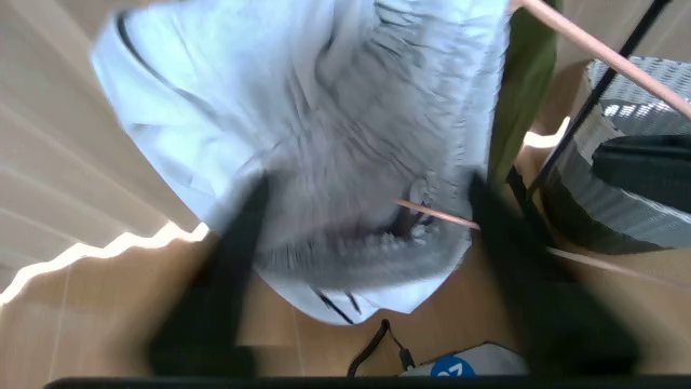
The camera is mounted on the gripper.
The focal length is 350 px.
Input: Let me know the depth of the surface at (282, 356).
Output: The surface at (282, 356) sits about 1118 mm away.
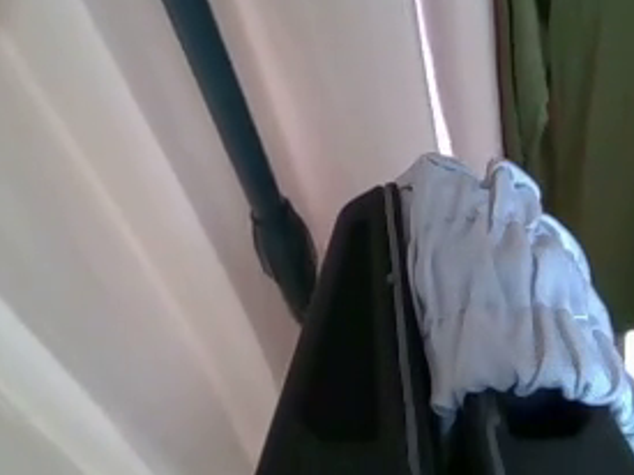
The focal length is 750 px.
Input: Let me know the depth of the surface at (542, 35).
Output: The surface at (542, 35) sits about 606 mm away.
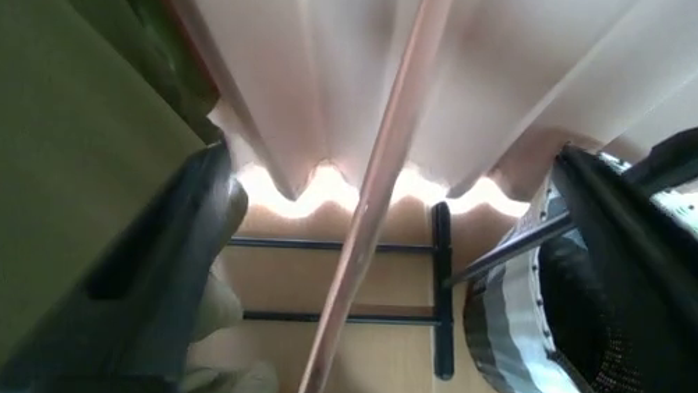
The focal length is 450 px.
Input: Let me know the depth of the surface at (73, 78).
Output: The surface at (73, 78) sits about 288 mm away.
